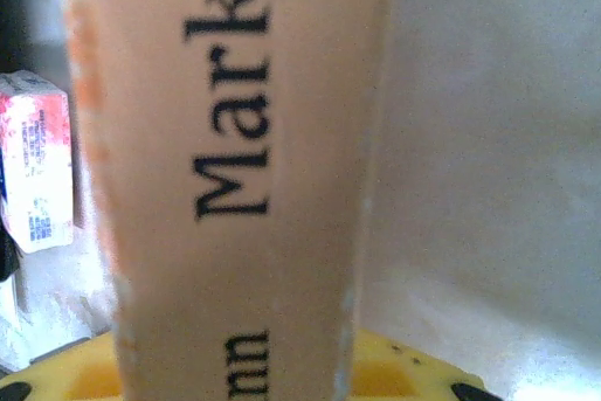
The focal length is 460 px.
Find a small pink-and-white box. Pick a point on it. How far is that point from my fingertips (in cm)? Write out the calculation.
Where the fingertips would meet: pixel (244, 333), depth: about 9.3 cm
Small pink-and-white box: pixel (35, 160), depth: about 21.1 cm
Ahead = object depth - fingertip depth = 21.1 - 9.3 = 11.8 cm
Right of the fingertips: about -9.5 cm
Down from the fingertips: about -3.5 cm
Straight-line distance = sqrt(ahead^2 + right^2 + down^2) = sqrt(11.8^2 + (-9.5)^2 + (-3.5)^2) = 15.5 cm
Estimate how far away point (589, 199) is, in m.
0.083
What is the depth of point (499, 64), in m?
0.090
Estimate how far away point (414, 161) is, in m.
0.105
